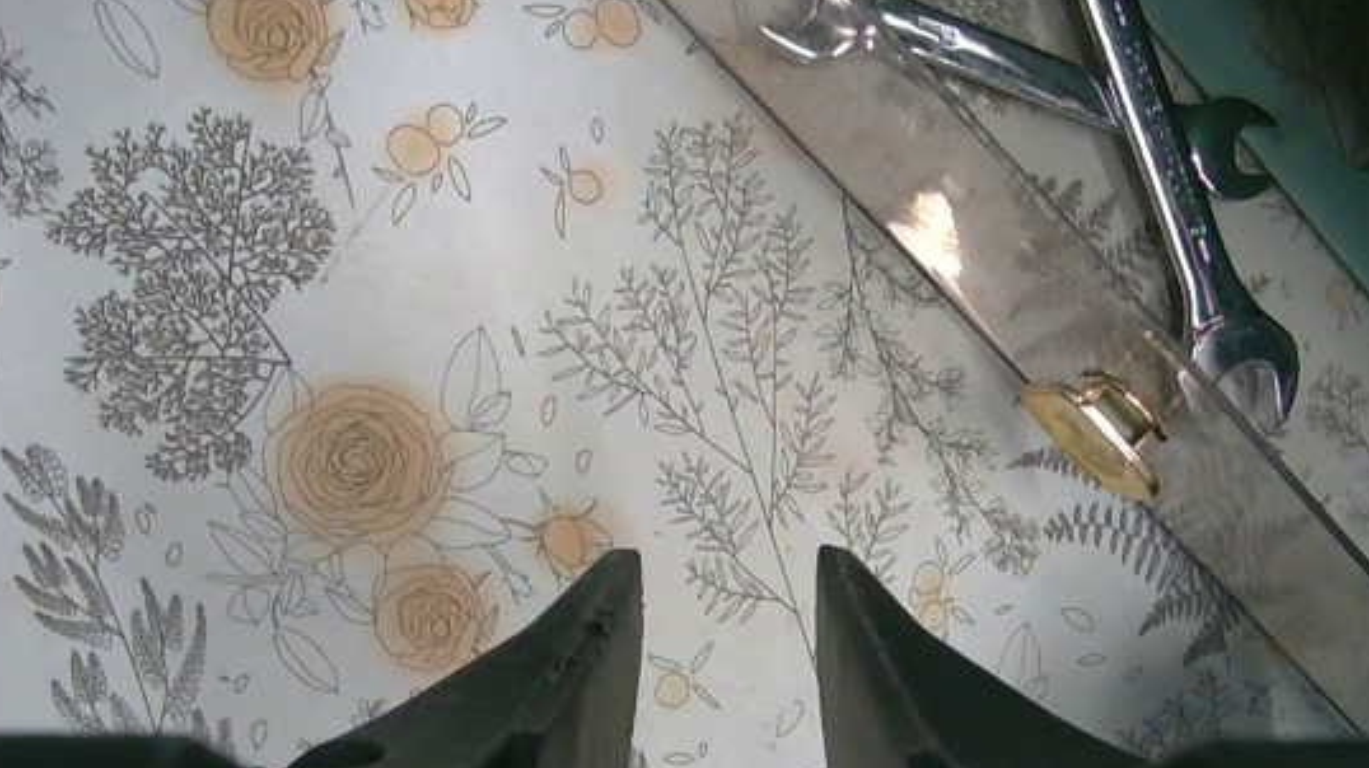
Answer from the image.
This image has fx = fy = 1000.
After spinning the image a full circle, would the brass knob lie right or left of centre?
Right
Would turning the camera left swing it away from or toward the brass knob?
Away from
